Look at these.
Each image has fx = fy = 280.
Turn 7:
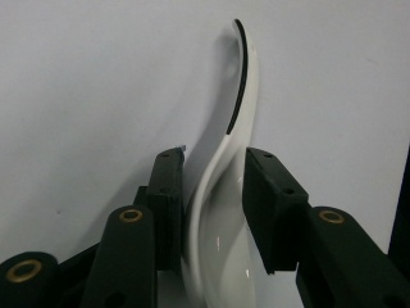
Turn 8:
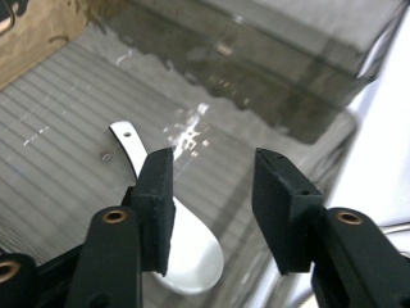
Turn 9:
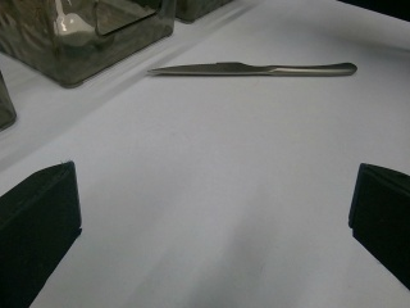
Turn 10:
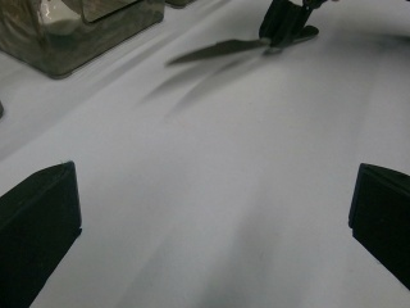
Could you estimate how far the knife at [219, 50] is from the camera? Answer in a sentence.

The knife at [219, 50] sits 27.8 centimetres from the camera.

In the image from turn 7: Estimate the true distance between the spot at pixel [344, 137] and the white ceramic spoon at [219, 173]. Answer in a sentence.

The distance of the spot at pixel [344, 137] from the white ceramic spoon at [219, 173] is about 7.8 centimetres.

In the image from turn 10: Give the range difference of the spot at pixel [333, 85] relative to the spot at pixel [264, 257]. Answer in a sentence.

The spot at pixel [333, 85] sits deeper in the scene than the spot at pixel [264, 257], by 12.1 centimetres.

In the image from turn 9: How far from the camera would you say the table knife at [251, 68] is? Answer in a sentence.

The range from the camera to the table knife at [251, 68] is 28.3 centimetres.

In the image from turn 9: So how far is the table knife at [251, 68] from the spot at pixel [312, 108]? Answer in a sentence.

Measured point to point, the table knife at [251, 68] and the spot at pixel [312, 108] are 7.1 centimetres apart.

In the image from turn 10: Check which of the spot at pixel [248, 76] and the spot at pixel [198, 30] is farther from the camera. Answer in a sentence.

Checking the spot at pixel [248, 76] against the spot at pixel [198, 30], the farther from the camera turns out to be the spot at pixel [198, 30].

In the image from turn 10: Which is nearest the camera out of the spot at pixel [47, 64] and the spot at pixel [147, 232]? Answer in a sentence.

The nearer to the camera, of the spot at pixel [47, 64] and the spot at pixel [147, 232], is the spot at pixel [147, 232].

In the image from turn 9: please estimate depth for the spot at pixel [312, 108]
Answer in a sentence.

Looking through the camera, the spot at pixel [312, 108] is about 26.1 centimetres away.

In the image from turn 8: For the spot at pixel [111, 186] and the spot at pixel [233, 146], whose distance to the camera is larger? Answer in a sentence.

Between the spot at pixel [111, 186] and the spot at pixel [233, 146], the greater distance from the camera belongs to the spot at pixel [233, 146].

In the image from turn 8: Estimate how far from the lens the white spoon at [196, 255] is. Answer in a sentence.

The white spoon at [196, 255] lies at roughly 16.0 centimetres from the camera.

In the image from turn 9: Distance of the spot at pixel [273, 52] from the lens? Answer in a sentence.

From the lens, the spot at pixel [273, 52] is about 32.6 centimetres away.

